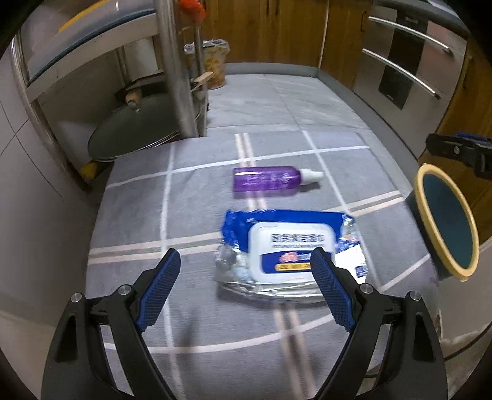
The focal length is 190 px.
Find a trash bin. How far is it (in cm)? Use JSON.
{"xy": [216, 49], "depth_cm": 77.4}
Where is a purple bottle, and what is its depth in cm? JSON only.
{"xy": [248, 178], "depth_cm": 23.7}
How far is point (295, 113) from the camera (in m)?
0.83
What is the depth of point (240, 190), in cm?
24.5
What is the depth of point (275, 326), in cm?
16.0
